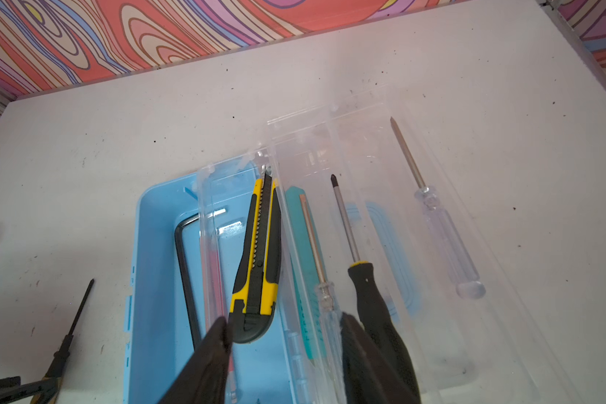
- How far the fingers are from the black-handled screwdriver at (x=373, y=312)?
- 8.8 centimetres
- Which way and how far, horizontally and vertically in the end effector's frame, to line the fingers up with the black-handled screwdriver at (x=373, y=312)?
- 6.0 centimetres right and 4.7 centimetres down
